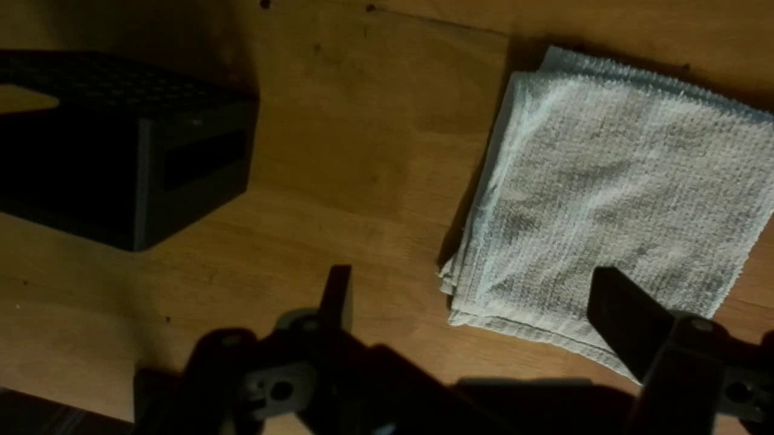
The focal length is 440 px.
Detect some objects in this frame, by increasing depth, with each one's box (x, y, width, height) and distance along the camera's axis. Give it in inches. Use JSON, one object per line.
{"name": "black plastic box", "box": [0, 51, 258, 200], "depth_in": 8.9}
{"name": "folded white cloth", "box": [441, 48, 333, 327], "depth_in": 12.1}

